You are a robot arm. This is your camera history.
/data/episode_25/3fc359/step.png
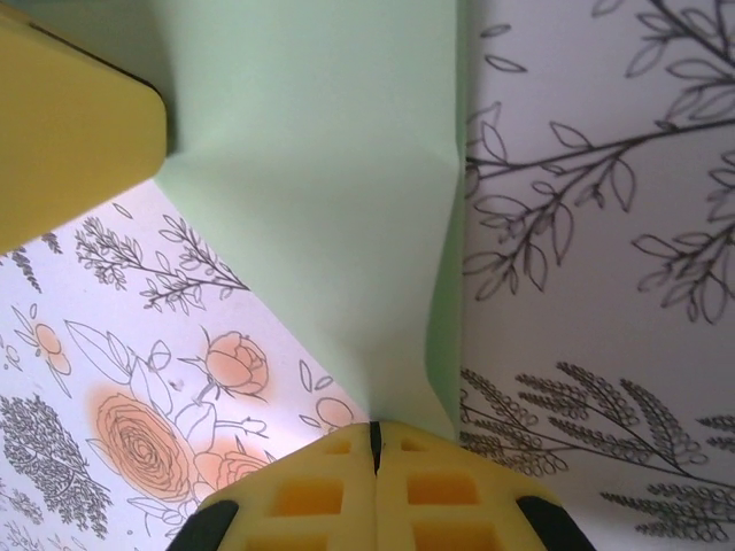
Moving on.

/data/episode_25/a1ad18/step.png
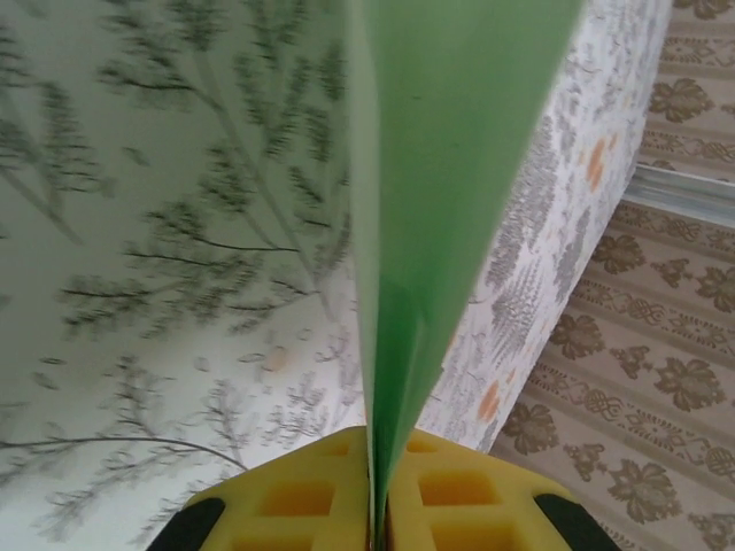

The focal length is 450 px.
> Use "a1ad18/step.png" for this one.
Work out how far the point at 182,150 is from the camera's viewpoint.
about 95 millimetres
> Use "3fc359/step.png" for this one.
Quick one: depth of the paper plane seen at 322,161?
about 76 millimetres
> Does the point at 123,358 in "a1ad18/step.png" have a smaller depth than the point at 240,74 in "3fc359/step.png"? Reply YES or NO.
NO
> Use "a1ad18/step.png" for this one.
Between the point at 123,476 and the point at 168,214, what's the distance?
about 70 millimetres
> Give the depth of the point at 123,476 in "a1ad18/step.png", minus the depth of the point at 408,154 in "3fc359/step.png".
44 millimetres
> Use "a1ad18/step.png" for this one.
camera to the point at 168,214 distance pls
about 97 millimetres
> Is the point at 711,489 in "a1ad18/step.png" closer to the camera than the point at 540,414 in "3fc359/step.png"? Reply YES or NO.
NO
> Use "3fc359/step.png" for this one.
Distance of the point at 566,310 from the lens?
about 70 millimetres
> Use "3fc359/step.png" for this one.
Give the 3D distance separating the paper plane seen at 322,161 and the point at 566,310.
about 47 millimetres
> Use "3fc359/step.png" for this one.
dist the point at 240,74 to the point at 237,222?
about 27 millimetres
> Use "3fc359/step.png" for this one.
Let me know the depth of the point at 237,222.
about 89 millimetres
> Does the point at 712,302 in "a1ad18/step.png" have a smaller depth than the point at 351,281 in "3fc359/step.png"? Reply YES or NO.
NO
